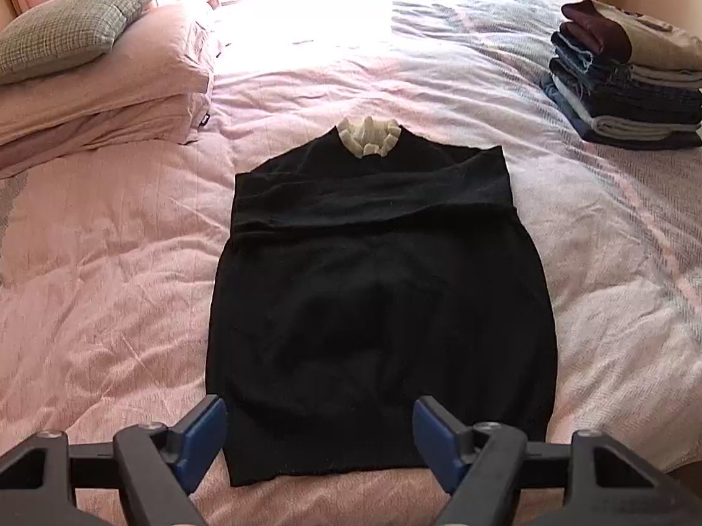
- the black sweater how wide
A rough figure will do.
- 16 inches
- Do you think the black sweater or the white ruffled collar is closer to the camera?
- the black sweater
